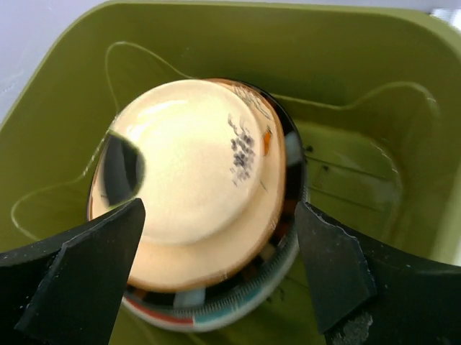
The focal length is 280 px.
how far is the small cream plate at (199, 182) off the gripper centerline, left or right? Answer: 0.9 inches to the left.
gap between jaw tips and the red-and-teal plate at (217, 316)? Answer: 4.4 inches.
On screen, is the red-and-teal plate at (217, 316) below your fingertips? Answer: Yes.
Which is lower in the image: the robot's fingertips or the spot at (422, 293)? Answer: The spot at (422, 293).
